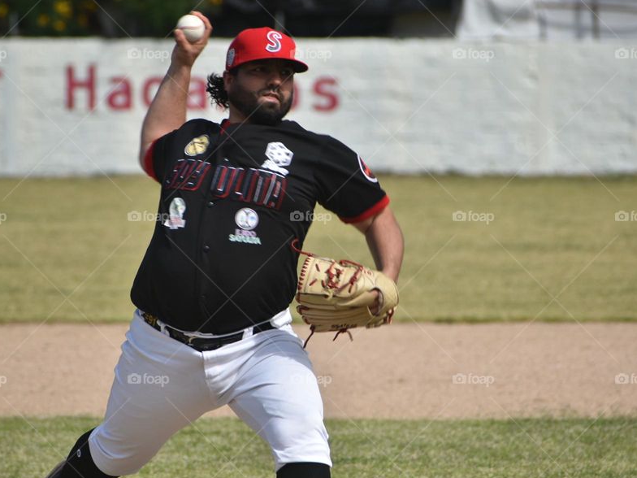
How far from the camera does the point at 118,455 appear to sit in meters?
7.40

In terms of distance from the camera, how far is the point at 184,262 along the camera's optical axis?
7030 millimetres

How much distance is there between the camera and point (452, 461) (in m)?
10.1

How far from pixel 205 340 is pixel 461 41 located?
31.6 meters

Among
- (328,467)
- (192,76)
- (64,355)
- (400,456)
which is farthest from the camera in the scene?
(192,76)

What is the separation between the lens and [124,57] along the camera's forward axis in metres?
37.8

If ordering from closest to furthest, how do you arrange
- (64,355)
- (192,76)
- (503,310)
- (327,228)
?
(64,355)
(503,310)
(327,228)
(192,76)

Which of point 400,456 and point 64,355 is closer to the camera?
point 400,456

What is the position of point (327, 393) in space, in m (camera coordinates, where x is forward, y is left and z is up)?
(12.81, -0.06, -1.01)

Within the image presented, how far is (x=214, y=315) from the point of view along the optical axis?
22.7 feet

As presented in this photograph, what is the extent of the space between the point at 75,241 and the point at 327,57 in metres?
14.2

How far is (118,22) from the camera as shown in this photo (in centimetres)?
4703

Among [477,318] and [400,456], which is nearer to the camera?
[400,456]

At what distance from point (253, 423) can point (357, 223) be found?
3.01 ft

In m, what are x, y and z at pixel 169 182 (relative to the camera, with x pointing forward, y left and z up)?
(7.36, 0.56, 0.21)

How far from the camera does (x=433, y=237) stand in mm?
25160

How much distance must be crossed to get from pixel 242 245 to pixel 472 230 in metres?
19.7

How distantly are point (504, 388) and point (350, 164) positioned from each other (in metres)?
5.96

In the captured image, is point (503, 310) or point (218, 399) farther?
point (503, 310)

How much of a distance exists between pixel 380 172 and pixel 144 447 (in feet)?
104

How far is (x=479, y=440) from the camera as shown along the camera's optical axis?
10.8 m

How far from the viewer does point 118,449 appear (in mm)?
7365

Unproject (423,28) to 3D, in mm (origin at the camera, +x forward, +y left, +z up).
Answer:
(48584, -2598, 5186)
